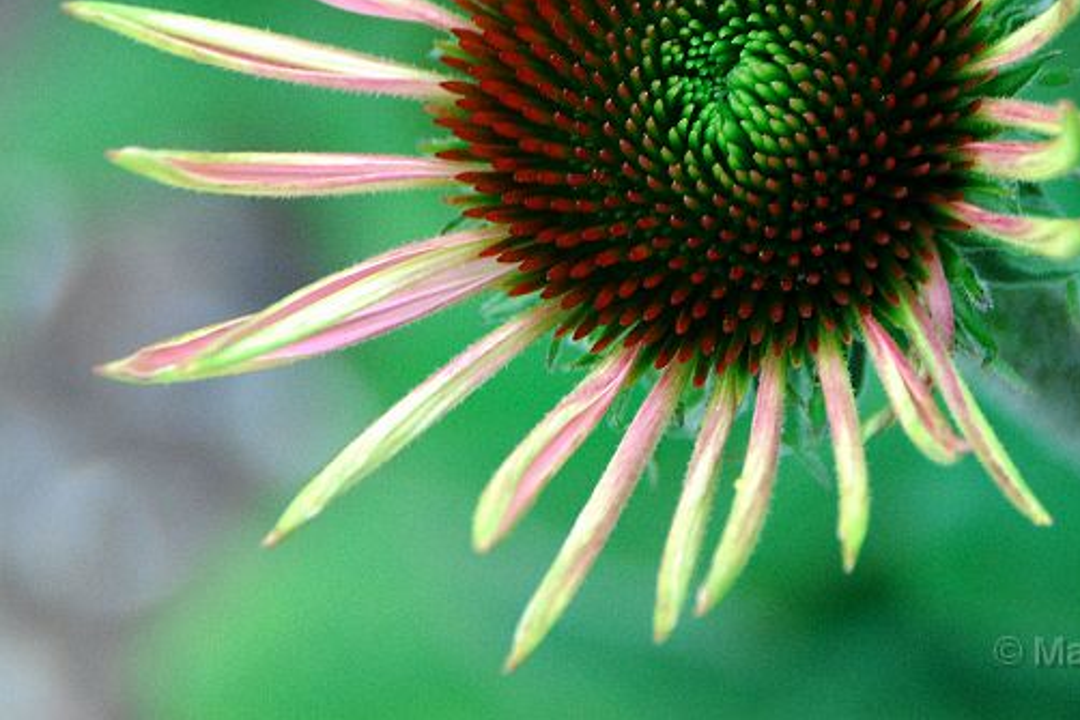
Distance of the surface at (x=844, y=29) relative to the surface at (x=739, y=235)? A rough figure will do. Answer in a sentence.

The direct distance between the surface at (x=739, y=235) and the surface at (x=844, y=29) works out to 0.01 m.

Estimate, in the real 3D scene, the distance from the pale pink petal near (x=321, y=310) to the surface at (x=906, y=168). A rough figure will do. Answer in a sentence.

The segment joining the pale pink petal near (x=321, y=310) and the surface at (x=906, y=168) has a length of 0.03 m.

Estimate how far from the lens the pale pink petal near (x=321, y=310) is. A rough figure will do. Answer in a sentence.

In camera coordinates, the pale pink petal near (x=321, y=310) has a depth of 0.13 m.

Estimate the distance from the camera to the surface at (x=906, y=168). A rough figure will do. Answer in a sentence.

The depth at the surface at (x=906, y=168) is 0.13 m.

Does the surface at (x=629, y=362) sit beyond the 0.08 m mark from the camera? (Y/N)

Y

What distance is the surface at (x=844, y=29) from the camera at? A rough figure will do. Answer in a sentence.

The estimated depth of the surface at (x=844, y=29) from the camera is 0.13 m.

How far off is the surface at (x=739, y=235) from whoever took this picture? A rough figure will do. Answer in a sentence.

In camera coordinates, the surface at (x=739, y=235) has a depth of 0.13 m.

